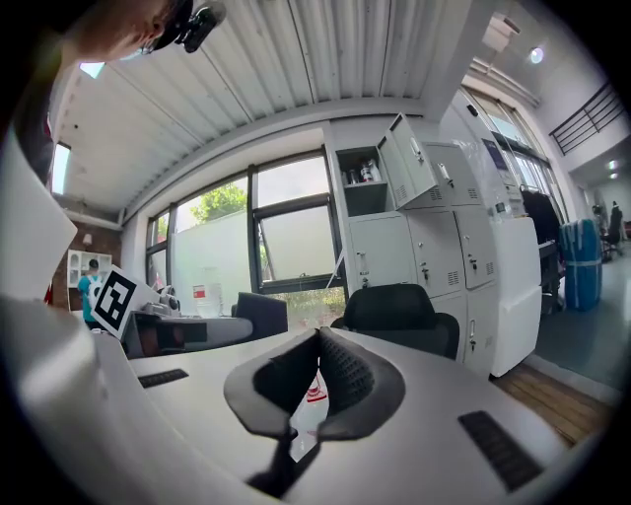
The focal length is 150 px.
Does the surface at x=259, y=289 lie beyond 3.5 m of the camera?
No.
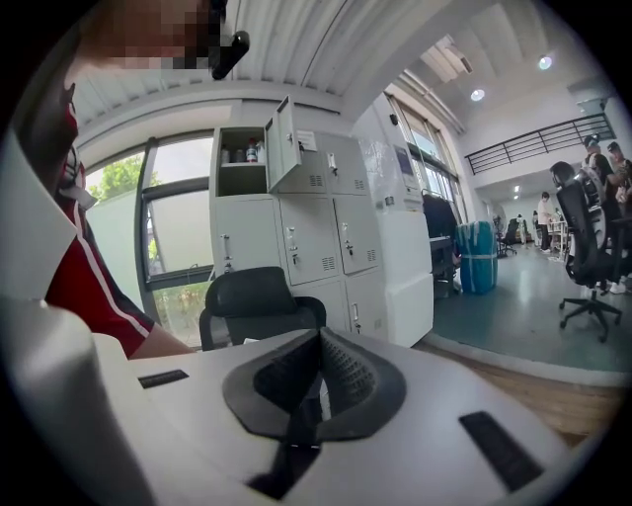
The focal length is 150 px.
Does the surface at x=211, y=239 lie beyond 0.8 m of the camera?
No.
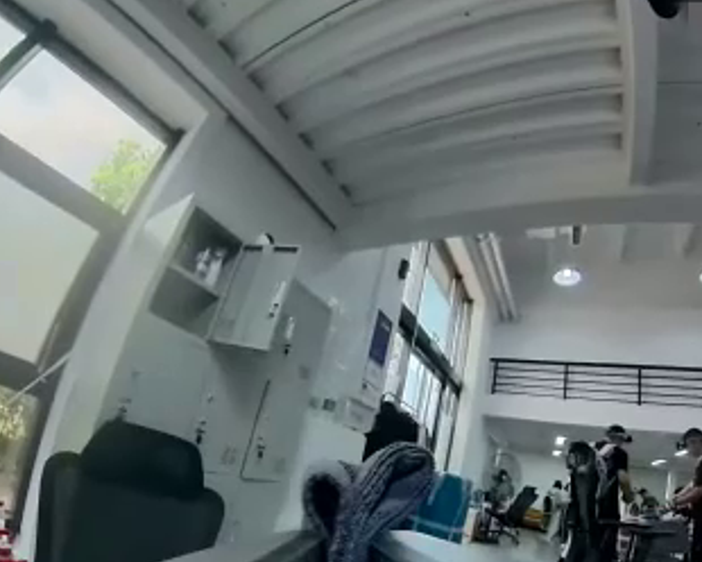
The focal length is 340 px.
Does the surface at x=281, y=506 lie beyond 3.2 m of the camera?
No.
